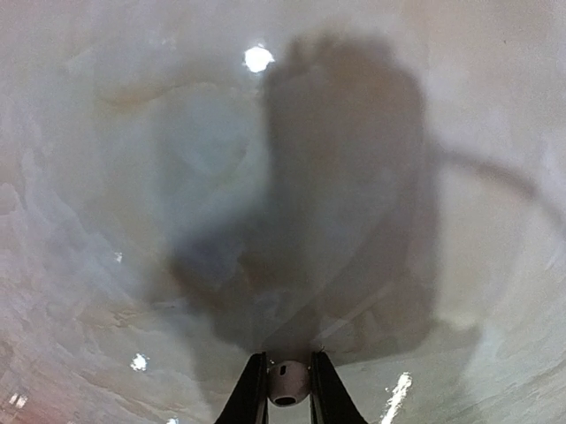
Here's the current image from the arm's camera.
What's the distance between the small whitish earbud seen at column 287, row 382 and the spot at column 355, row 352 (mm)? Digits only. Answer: 25
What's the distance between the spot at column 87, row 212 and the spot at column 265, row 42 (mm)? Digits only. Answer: 70
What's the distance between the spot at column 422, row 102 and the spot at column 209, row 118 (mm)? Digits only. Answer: 51
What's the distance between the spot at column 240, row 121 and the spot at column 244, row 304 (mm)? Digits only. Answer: 52
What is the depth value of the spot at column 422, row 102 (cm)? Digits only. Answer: 6.3
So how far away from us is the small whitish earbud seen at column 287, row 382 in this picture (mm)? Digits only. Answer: 82
